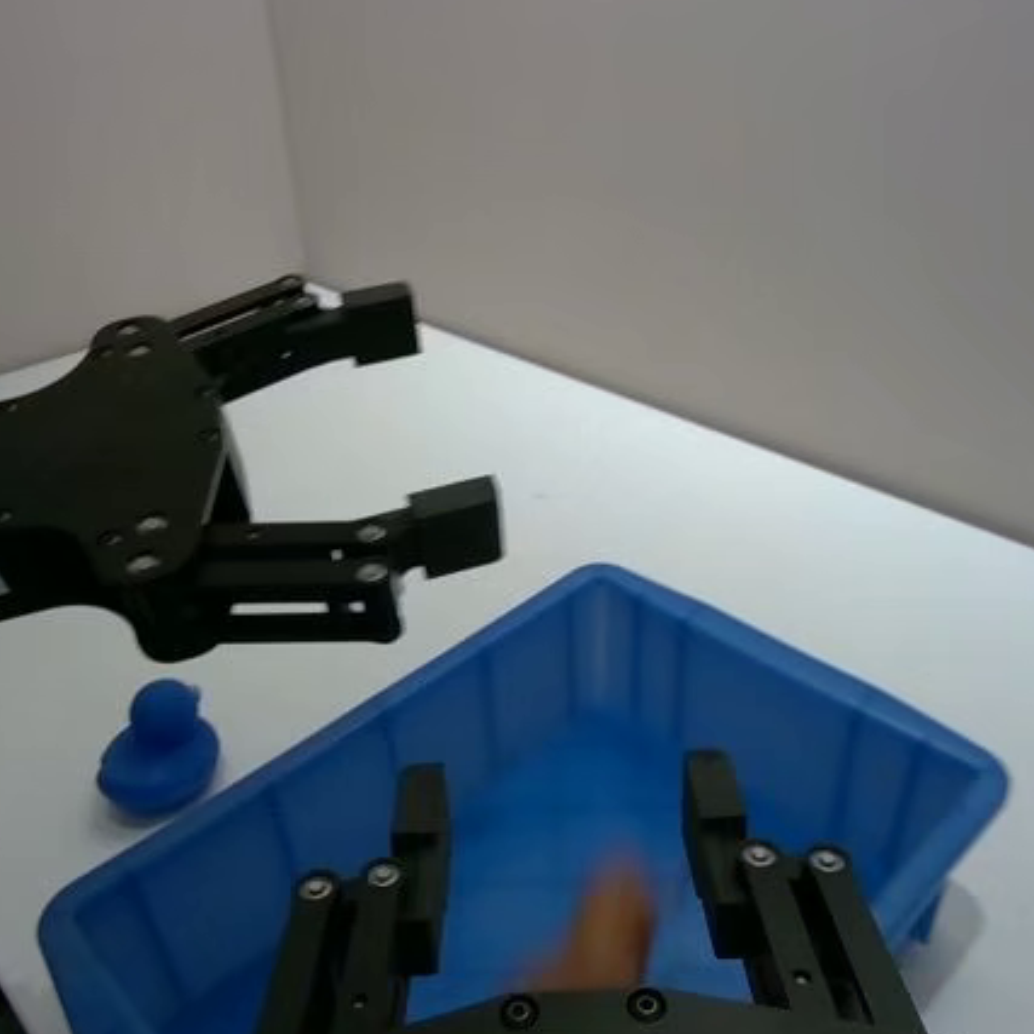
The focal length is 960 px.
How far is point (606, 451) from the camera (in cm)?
61.7
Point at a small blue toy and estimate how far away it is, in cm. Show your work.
Position in the image: (161, 747)
Opposite edges: (129, 819), (198, 694)
Span in the image = sqrt((198 - 129)^2 + (819 - 694)^2) = 143 px
True span ≈ 5.5 cm
Depth = focal length * true span / span in the image = 960 * 5.5 / 143 = 36.9 cm
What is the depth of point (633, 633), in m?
0.389
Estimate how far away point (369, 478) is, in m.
0.601
